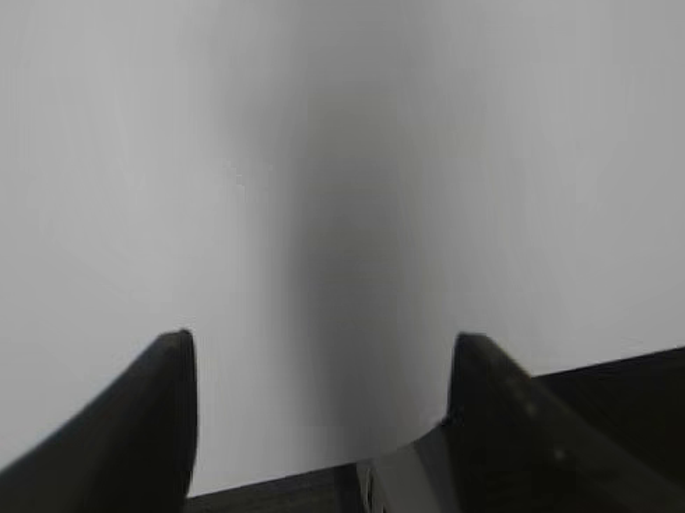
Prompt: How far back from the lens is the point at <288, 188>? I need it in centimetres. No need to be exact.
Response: 28 centimetres

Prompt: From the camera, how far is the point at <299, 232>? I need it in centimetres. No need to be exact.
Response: 29 centimetres

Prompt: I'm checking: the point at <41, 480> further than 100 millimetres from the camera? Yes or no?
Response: no

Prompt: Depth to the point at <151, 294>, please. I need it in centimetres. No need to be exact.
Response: 29 centimetres

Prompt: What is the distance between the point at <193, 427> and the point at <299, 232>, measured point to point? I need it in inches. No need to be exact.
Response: 7 inches

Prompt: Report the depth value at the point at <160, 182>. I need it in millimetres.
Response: 272 millimetres

